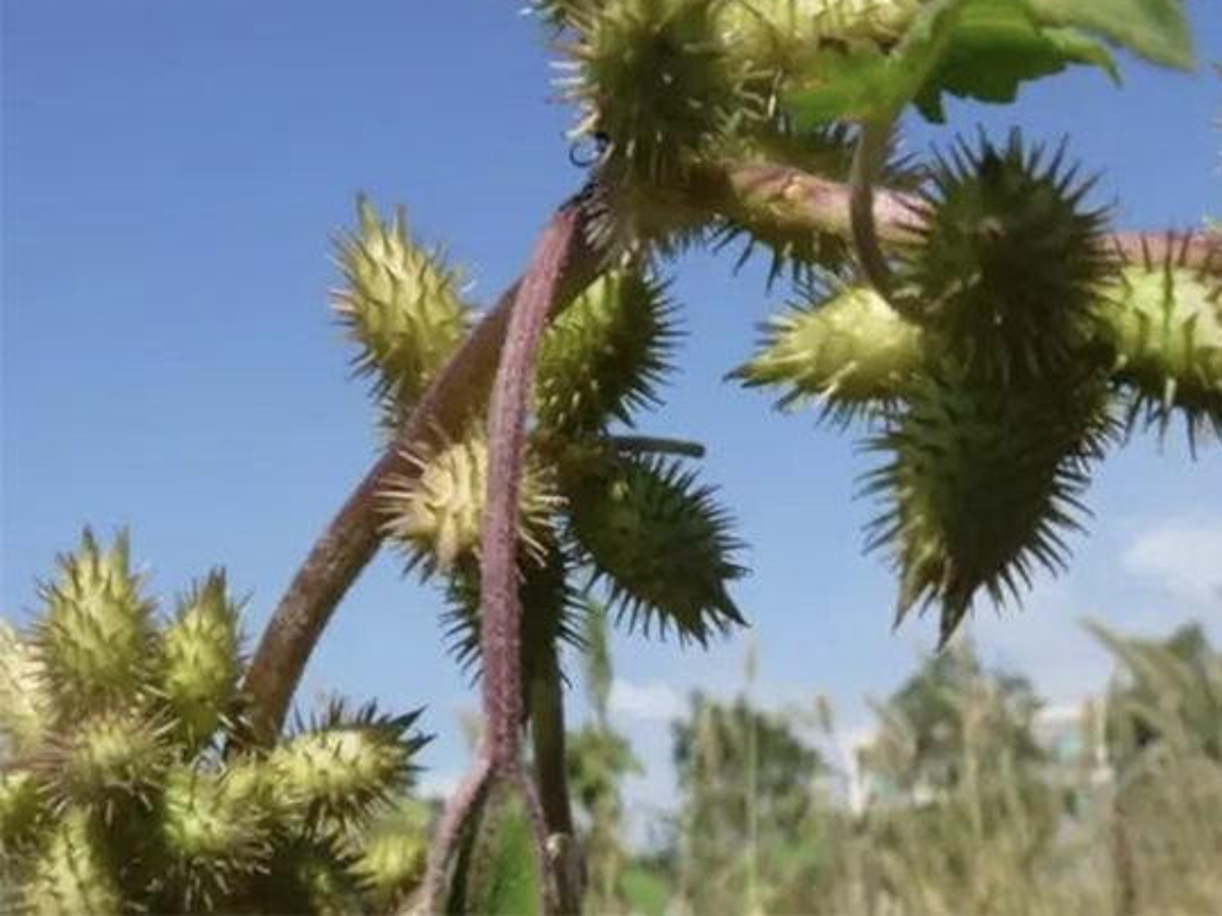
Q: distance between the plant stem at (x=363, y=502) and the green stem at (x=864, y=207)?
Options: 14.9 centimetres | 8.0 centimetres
8.0 centimetres
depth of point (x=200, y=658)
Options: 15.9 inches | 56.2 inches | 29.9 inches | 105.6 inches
15.9 inches
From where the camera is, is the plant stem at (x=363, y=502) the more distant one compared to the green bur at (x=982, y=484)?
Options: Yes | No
Yes
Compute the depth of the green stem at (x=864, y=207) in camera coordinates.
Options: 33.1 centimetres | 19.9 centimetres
33.1 centimetres
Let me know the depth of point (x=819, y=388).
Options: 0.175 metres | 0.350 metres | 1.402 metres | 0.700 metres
0.350 metres
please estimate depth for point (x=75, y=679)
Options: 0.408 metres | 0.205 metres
0.408 metres
